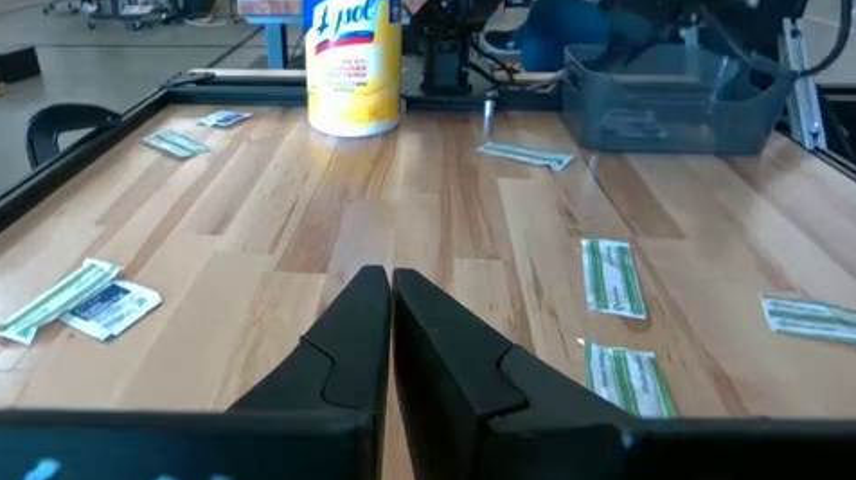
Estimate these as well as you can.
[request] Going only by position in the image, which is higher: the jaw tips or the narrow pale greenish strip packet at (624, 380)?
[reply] The jaw tips.
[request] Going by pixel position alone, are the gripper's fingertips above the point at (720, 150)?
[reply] No.
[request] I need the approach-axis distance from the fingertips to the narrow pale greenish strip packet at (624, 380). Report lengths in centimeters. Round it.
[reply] Approximately 16 centimeters.
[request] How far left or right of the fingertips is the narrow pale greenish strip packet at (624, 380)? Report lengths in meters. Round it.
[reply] Right 0.14 meters.
